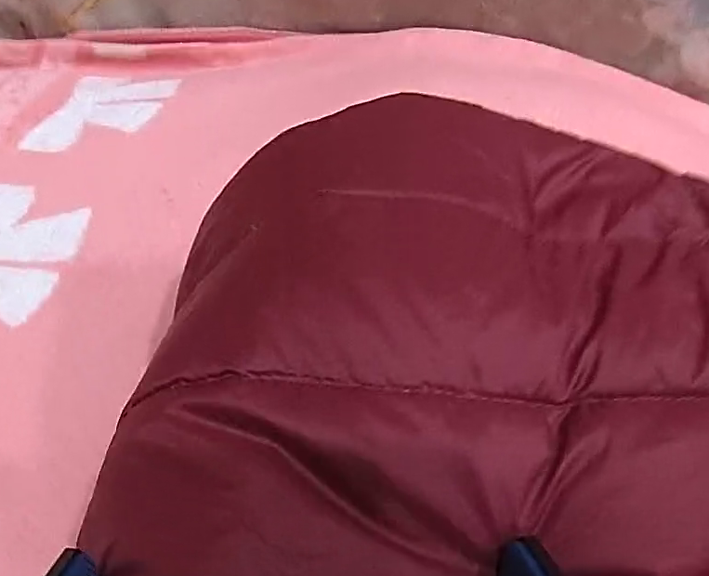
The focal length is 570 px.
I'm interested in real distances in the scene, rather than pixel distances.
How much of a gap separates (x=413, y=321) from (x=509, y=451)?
36 millimetres

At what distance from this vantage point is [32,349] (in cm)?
21.9

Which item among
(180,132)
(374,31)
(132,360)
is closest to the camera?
(132,360)

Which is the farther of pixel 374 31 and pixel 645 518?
pixel 374 31

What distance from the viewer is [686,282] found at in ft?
0.450

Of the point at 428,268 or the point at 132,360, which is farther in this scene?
the point at 132,360

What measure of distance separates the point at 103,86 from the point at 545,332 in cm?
35.9

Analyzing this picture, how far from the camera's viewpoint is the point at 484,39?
379mm

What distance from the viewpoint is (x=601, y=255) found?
14.4cm

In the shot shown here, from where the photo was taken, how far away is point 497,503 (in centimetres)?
10.3

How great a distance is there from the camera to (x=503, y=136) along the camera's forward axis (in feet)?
0.580

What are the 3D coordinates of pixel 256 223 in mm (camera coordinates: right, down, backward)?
(-27, -18, -159)

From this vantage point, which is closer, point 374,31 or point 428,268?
point 428,268

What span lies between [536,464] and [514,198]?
0.079m

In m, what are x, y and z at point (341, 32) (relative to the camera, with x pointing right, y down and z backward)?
(-0.006, -0.193, -0.401)

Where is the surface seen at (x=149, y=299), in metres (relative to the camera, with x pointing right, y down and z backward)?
(-0.089, 0.003, -0.239)

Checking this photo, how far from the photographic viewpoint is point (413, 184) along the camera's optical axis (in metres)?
0.159

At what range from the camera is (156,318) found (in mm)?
232

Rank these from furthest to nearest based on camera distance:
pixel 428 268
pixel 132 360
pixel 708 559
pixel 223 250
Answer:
1. pixel 132 360
2. pixel 223 250
3. pixel 428 268
4. pixel 708 559

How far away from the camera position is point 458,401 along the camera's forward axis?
0.115 m

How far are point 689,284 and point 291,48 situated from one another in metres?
0.332

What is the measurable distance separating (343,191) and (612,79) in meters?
0.320
